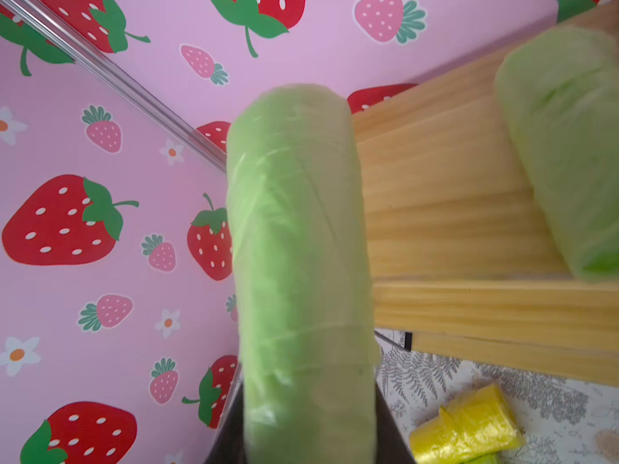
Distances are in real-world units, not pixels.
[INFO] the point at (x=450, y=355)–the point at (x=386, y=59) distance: 45.3 cm
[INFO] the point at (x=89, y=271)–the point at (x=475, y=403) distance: 72.0 cm
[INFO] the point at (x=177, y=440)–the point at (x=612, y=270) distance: 86.7 cm
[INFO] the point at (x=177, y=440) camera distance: 71.8 cm
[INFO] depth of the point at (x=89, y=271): 59.3 cm
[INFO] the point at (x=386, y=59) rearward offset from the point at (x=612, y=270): 29.6 cm
